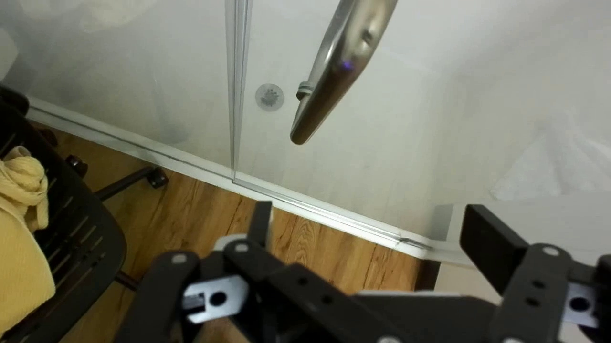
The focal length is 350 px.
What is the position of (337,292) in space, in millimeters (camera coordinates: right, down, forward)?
(8, 30, 87)

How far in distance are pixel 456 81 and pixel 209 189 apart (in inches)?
40.70

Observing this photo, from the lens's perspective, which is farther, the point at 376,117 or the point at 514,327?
the point at 376,117

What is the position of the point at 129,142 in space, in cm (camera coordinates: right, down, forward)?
(-59.1, -10.2, 117.9)

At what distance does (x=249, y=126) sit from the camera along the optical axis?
1262 mm

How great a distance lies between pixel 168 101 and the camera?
1.146 metres

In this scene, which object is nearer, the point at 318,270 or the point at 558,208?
the point at 558,208

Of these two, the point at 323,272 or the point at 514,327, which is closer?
the point at 514,327

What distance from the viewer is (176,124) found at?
1184mm

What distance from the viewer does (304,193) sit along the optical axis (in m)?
1.257

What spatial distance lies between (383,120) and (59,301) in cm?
113.2

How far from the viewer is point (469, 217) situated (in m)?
0.156

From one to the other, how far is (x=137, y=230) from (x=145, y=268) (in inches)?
4.99

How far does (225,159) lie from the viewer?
47.82 inches

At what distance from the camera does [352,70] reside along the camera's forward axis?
180 mm

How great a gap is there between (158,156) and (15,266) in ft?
1.962

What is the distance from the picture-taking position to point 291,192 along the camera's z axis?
1.243m
